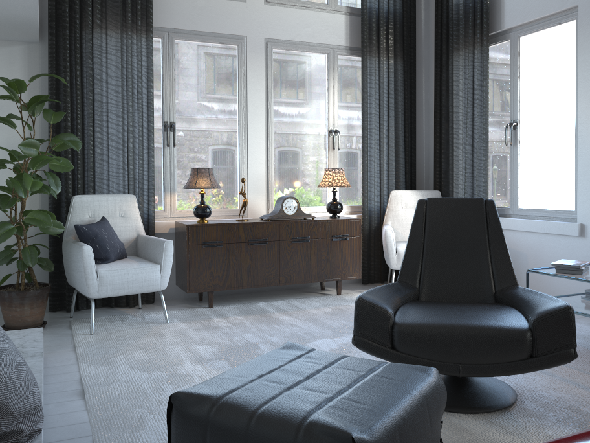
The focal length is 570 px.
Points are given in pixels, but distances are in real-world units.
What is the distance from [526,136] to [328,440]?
3.72 metres

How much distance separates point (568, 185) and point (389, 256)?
1.39 m

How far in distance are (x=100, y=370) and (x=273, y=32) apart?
3053mm

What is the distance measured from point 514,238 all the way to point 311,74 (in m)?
2.13

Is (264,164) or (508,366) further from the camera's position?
(264,164)

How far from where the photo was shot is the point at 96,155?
4.08 metres

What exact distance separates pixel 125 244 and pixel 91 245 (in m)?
0.43

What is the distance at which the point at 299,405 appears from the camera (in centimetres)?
137

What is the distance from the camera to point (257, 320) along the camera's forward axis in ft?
12.3

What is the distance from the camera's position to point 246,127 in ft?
15.2

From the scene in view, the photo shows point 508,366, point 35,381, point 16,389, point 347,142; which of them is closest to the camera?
point 16,389

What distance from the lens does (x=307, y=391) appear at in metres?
1.46

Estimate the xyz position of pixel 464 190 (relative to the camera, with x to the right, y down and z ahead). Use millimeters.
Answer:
(1396, -254, 4700)

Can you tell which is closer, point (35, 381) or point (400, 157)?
point (35, 381)

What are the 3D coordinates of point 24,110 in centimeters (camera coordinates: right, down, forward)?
(-170, -70, 357)

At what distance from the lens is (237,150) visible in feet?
15.2

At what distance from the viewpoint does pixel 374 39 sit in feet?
16.1

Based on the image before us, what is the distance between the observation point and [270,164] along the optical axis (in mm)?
4734

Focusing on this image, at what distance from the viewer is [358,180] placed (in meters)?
5.11

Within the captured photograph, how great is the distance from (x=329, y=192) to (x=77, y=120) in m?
2.12

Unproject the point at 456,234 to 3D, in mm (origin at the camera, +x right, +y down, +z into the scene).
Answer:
(774, 63, 2750)

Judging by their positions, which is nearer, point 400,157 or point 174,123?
point 174,123

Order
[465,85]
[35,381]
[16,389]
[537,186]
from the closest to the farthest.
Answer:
[16,389], [35,381], [537,186], [465,85]
